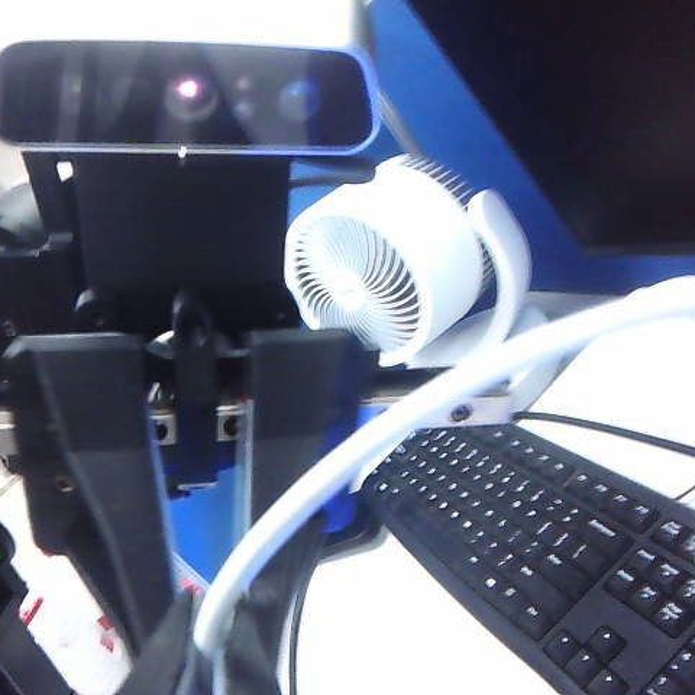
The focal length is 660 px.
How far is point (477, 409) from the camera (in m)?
0.179
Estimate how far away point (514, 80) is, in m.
0.427
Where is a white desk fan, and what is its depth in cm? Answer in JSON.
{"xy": [391, 257], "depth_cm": 65.6}
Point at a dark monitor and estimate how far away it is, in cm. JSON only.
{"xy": [604, 93], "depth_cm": 38.4}
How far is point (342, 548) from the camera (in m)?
0.680
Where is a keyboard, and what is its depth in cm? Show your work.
Pixel: (559, 550)
Edge pixels: (500, 639), (637, 484)
Apparent size = √((637 - 500)² + (639 - 484)²) = 207 px
Physical size ≈ 14.8 cm
Depth = focal length × physical size / apparent size = 660 × 14.8 / 207 = 47.2 cm
